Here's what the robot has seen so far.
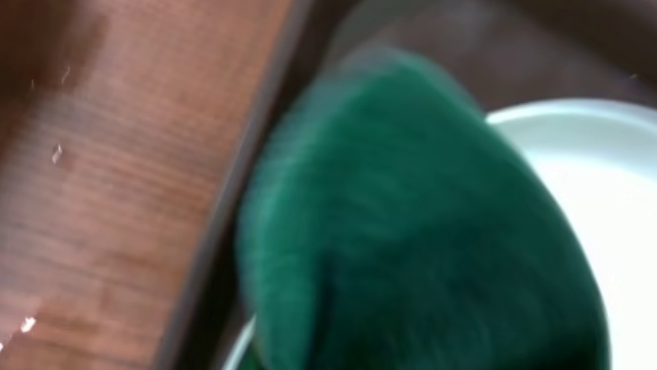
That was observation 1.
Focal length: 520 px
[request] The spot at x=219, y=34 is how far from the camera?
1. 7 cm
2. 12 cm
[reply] 2
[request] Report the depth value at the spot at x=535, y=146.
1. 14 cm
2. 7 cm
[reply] 1
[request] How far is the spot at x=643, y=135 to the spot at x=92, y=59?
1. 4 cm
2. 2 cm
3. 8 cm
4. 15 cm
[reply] 4
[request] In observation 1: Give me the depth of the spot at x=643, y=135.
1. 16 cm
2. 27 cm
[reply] 1
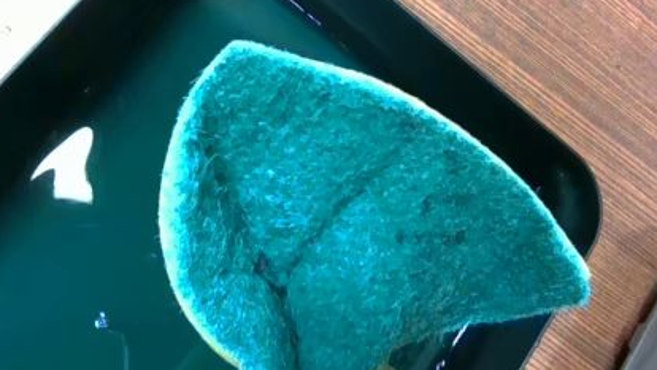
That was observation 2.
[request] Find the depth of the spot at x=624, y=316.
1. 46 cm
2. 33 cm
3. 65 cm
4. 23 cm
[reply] 4
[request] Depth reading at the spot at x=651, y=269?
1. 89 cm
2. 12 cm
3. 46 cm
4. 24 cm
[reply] 4
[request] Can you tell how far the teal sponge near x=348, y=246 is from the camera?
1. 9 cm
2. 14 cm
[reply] 1
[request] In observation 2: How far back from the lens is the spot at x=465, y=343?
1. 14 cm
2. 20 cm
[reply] 2
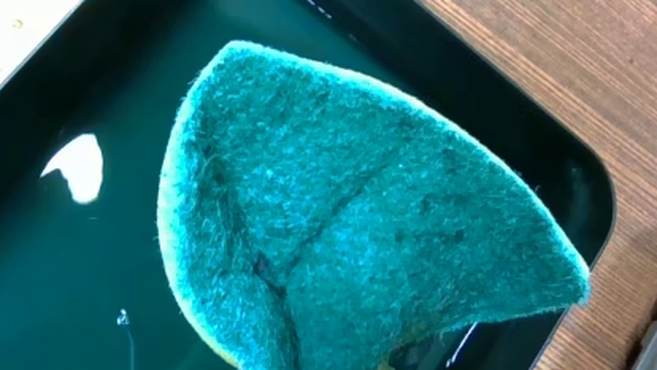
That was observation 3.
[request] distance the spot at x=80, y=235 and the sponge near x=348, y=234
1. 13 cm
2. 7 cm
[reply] 1
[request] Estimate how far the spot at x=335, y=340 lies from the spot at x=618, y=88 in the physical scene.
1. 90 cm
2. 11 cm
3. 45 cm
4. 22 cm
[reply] 4
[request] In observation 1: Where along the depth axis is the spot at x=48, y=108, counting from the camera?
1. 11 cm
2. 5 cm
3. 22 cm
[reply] 1
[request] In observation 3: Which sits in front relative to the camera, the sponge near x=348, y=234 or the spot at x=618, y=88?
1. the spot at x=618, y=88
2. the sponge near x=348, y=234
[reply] 2
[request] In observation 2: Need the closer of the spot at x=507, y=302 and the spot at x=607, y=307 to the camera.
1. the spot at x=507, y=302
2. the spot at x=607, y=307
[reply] 1
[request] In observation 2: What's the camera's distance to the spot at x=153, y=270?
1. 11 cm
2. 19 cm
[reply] 2
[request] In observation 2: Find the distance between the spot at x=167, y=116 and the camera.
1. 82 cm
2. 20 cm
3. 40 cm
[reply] 2
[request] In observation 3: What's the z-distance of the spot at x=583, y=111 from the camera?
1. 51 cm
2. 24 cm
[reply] 2
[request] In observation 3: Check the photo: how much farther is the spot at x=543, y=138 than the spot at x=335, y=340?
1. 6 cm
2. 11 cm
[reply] 2
